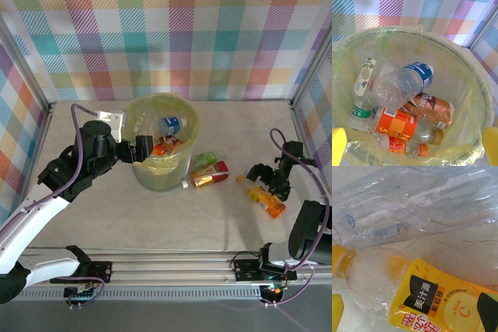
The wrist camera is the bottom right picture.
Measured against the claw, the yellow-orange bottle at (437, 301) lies right.
